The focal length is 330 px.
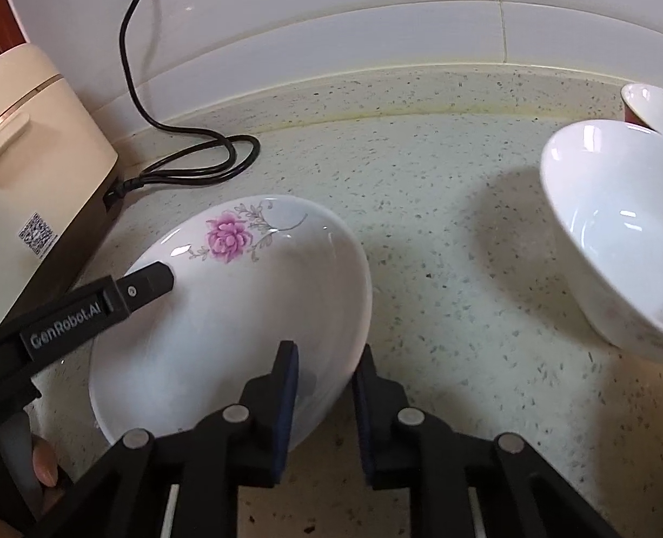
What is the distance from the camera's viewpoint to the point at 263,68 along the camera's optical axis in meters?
0.261

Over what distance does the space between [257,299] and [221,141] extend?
20.5 centimetres

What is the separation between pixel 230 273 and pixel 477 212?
5.52 inches

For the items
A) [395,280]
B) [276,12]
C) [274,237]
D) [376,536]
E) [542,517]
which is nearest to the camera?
[542,517]

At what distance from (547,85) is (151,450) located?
31.8 centimetres

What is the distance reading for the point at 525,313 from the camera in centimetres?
12.6

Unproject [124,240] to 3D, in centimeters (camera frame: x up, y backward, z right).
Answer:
(2.5, -24.9, -18.0)

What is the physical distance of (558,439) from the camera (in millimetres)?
90

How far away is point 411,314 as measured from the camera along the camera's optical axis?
0.141 meters

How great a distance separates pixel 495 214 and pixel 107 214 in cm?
32.1

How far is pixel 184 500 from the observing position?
0.048 m

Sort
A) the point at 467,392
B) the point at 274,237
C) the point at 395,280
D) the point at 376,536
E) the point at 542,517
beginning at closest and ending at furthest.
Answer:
the point at 542,517, the point at 376,536, the point at 467,392, the point at 395,280, the point at 274,237

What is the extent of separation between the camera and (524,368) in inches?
4.40

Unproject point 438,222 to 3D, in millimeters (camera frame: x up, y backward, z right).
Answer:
(25, -171, 57)

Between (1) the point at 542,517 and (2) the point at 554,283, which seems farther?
(2) the point at 554,283

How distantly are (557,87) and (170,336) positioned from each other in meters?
0.327

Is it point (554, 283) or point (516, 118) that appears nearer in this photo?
point (554, 283)

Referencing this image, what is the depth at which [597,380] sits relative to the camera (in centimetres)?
9.7

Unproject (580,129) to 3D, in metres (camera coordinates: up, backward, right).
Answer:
(0.061, -0.105, 0.108)

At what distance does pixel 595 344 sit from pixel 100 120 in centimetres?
53.1

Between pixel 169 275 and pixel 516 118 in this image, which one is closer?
pixel 169 275

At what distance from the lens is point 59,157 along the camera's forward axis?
0.198 meters

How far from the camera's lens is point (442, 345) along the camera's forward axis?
12.8cm
